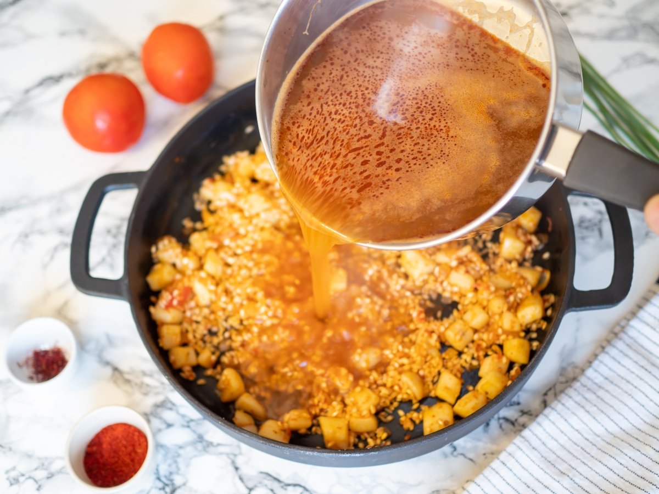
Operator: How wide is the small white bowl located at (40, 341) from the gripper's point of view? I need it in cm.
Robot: About 5.3 cm across.
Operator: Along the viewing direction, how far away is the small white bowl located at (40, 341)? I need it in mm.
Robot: Maybe 724 mm.
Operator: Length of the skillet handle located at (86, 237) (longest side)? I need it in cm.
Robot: Best guess, 8.3 cm.
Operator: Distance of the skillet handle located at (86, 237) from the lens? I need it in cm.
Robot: That's 69.5 cm.
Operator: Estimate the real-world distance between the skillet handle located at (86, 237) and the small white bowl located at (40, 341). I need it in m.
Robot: Roughly 0.089 m in a straight line.
